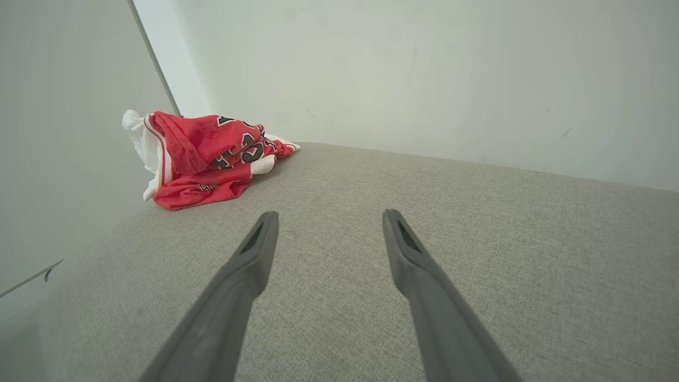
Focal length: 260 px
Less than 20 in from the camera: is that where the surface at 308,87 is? No
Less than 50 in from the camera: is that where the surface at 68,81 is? Yes
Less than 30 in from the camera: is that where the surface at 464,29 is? Yes
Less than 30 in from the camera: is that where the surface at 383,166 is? Yes
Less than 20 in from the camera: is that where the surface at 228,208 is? Yes
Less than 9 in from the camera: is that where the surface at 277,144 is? No
